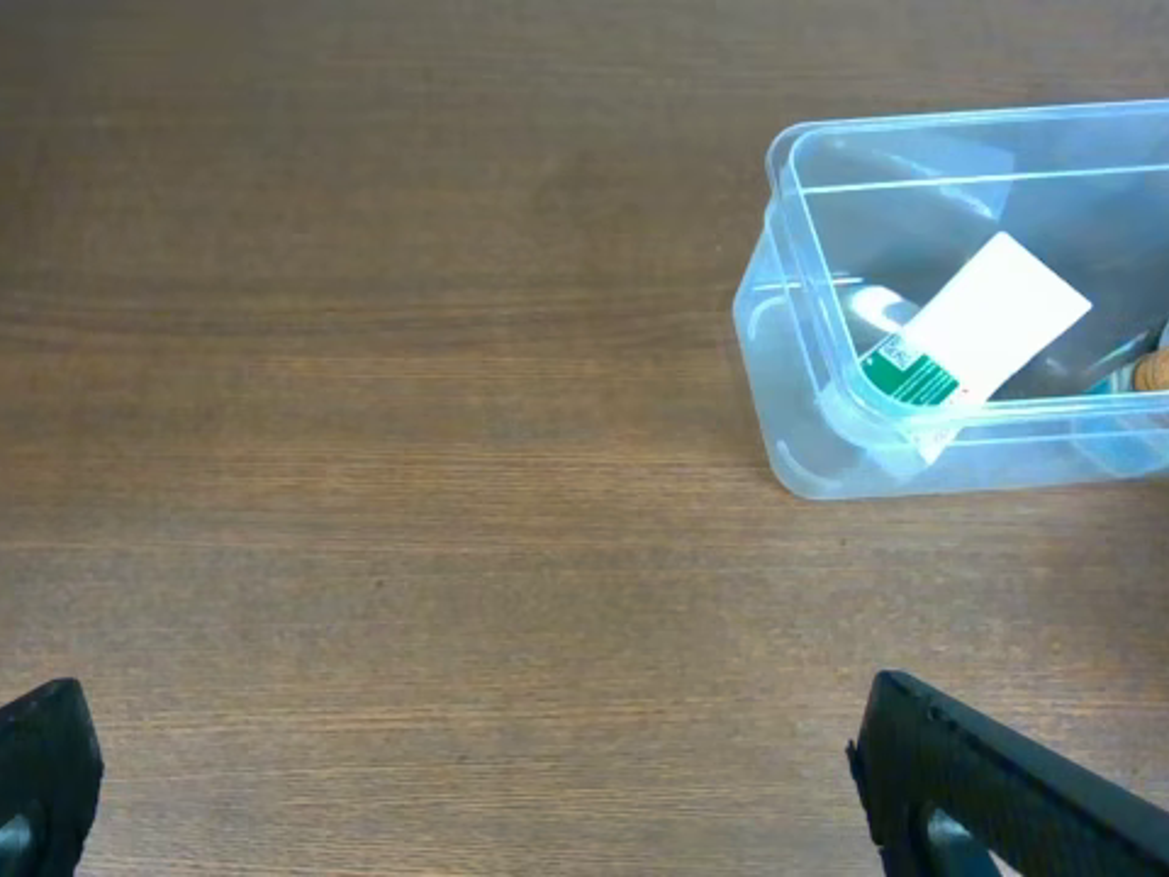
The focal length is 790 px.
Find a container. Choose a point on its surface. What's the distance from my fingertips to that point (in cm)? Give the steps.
Where the fingertips would meet: pixel (476, 720), depth ≈ 9.5 cm
Container: pixel (1119, 183), depth ≈ 35.0 cm
Ahead = object depth - fingertip depth = 35.0 - 9.5 = 25.5 cm
Right of the fingertips ≈ 28.5 cm
Down from the fingertips ≈ -14.8 cm
Distance = sqrt(ahead^2 + right^2 + down^2) = sqrt(25.5^2 + 28.5^2 + (-14.8)^2) = 41.0 cm
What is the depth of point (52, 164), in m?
0.425
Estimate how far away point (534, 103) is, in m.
0.447
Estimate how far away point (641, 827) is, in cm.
28.9
